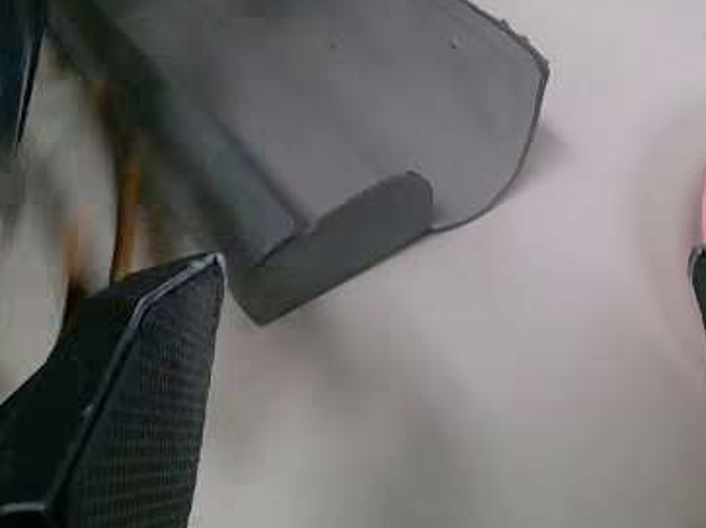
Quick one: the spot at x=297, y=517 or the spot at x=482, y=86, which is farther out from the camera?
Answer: The spot at x=482, y=86
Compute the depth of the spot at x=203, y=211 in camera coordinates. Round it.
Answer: 8 inches
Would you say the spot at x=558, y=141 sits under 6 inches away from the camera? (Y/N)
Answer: N
